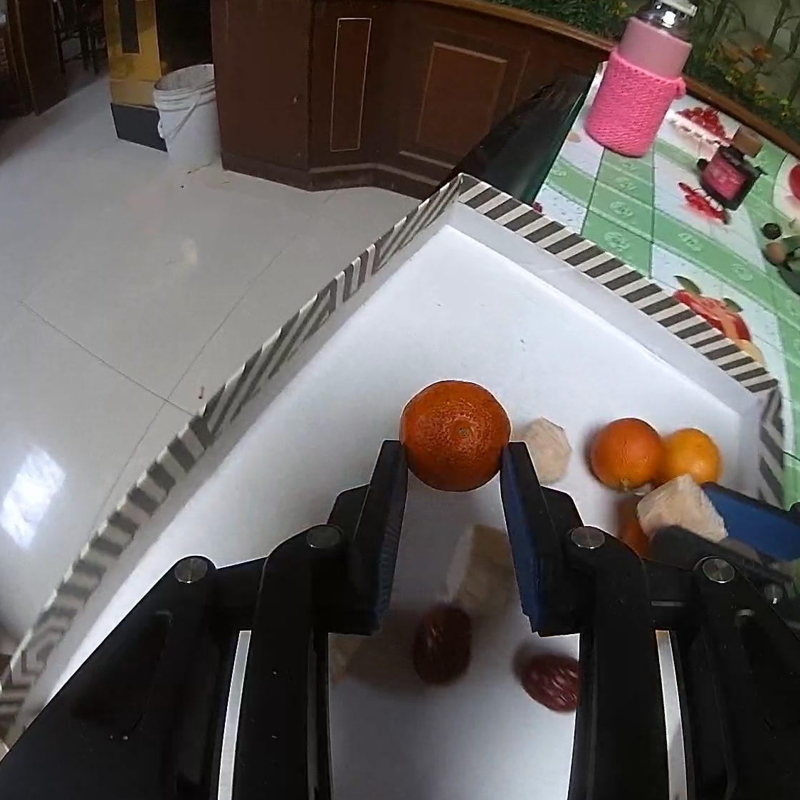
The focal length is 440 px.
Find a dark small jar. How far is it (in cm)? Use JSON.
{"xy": [727, 177], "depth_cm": 38.0}
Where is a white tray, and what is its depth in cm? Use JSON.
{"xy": [478, 290], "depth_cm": 22.5}
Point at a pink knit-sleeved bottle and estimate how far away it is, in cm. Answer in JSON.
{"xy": [640, 84], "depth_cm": 33.7}
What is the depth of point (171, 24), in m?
1.078
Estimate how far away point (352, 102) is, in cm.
123.4
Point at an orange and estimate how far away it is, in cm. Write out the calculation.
Pixel: (455, 428)
Opposite edges: (400, 435), (509, 435)
Size in the image = 509 - 400 = 109 px
Physical size ≈ 3.2 cm
Depth = focal length * physical size / size in the image = 440 * 3.2 / 109 = 12.9 cm
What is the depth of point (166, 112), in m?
1.210
